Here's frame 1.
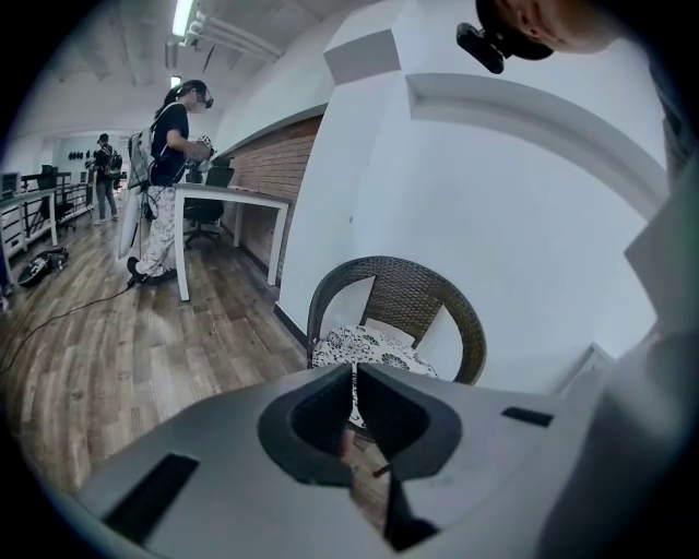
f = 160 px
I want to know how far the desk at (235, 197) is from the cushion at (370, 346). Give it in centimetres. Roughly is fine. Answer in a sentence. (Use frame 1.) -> The distance is about 114cm.
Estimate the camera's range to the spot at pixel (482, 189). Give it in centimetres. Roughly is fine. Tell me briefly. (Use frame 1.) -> Estimated at 48cm.
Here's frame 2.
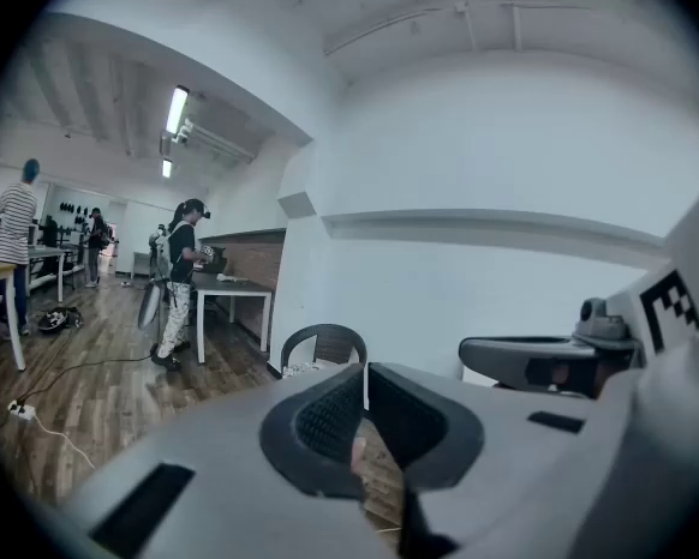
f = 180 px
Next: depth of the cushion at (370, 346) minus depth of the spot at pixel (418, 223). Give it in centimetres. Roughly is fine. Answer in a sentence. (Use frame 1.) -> I'd say -11cm.
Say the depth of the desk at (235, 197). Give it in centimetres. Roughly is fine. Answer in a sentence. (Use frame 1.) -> The camera is 85cm from the desk at (235, 197).
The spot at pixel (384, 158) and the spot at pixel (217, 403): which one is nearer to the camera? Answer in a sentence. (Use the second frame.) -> The spot at pixel (217, 403) is nearer.
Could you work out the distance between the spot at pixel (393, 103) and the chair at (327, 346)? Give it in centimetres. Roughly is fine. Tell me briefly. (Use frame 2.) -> ~198cm
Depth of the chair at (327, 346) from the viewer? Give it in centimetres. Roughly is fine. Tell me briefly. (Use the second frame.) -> Around 128cm.
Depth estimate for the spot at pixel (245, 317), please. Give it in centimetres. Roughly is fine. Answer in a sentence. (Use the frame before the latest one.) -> Its depth is about 96cm.
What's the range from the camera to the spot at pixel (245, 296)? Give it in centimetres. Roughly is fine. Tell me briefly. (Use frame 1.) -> Close to 116cm.
